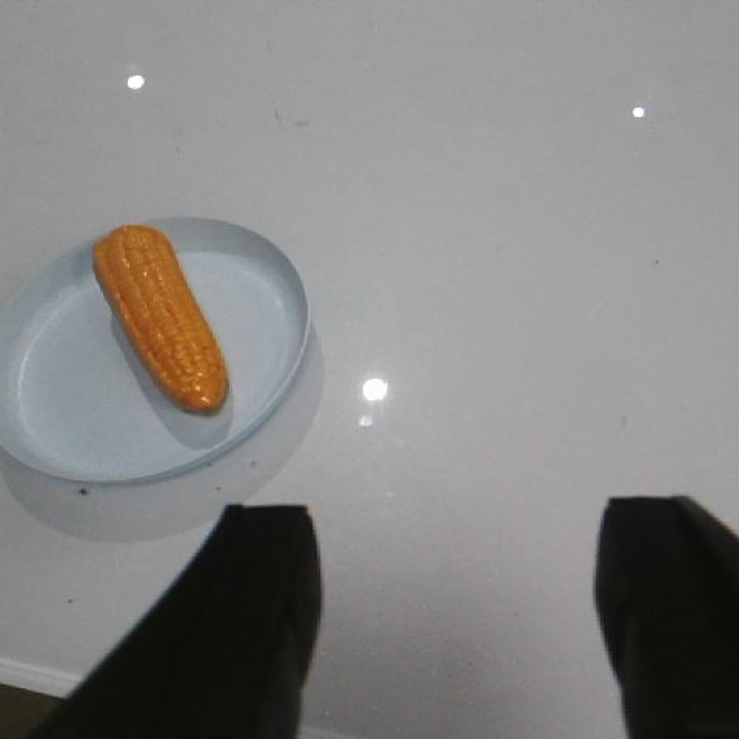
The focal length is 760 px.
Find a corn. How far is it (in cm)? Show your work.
Position in the image: (140, 276)
Edge pixels: (128, 337), (197, 305)
Apparent span = √((197 - 128)² + (337 - 305)²) = 76 px
Physical span ≈ 4.0 cm
Depth = focal length · physical span / apparent span = 760 · 4.0 / 76 = 40.0 cm
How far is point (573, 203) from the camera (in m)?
0.502
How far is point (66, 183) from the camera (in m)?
0.535
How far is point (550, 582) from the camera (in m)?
0.361
